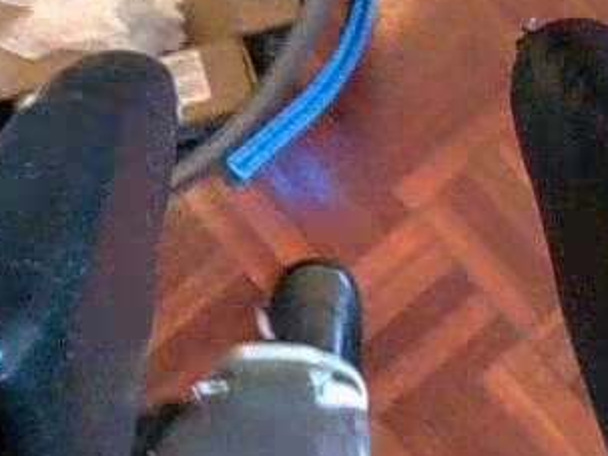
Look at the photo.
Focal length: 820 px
<question>Between the spot at pixel (233, 207) and the spot at pixel (47, 248), what's the distance?
Options: 56.1 centimetres | 92.0 centimetres | 247.6 centimetres | 151.0 centimetres</question>
<answer>56.1 centimetres</answer>
<question>What's the depth of the spot at pixel (594, 77) in this frame?
Options: 7.6 centimetres | 13.3 centimetres | 23.2 centimetres | 40.4 centimetres</question>
<answer>7.6 centimetres</answer>
<question>camera to the spot at pixel (215, 65) longer than camera to the spot at pixel (233, 207)?
Options: Yes | No</question>
<answer>No</answer>
<question>The spot at pixel (450, 340) is how far from the camera?
Options: 30.4 centimetres | 7.3 centimetres | 62.0 centimetres | 14.9 centimetres</question>
<answer>62.0 centimetres</answer>
